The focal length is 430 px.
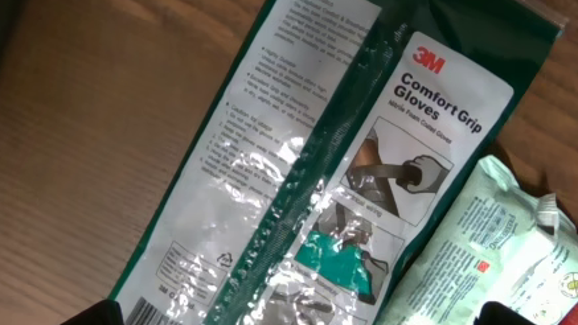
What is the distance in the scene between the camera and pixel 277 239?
0.735 feet

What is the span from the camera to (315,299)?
0.736ft

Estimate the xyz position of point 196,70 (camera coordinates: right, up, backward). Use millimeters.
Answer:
(-50, 50, -234)

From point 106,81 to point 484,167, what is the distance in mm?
206

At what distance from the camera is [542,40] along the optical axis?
21.8 cm

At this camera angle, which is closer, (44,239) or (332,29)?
(332,29)

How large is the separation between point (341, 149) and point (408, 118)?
0.118 ft

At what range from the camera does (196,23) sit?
23.2cm

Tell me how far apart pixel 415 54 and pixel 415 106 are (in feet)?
0.08

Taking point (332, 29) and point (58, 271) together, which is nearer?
point (332, 29)

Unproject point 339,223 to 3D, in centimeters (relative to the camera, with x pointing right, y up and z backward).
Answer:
(2.6, -3.2, -21.9)

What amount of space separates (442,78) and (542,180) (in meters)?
0.08

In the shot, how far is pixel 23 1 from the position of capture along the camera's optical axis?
0.772ft

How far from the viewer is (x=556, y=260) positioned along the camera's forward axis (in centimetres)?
20.6

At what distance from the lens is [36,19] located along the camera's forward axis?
0.24 meters

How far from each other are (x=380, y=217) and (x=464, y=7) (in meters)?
0.11

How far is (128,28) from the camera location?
234 mm

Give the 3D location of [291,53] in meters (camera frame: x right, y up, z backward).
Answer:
(0.001, 0.055, -0.219)

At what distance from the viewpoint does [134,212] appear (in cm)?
24.3

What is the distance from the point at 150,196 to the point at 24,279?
0.09 meters
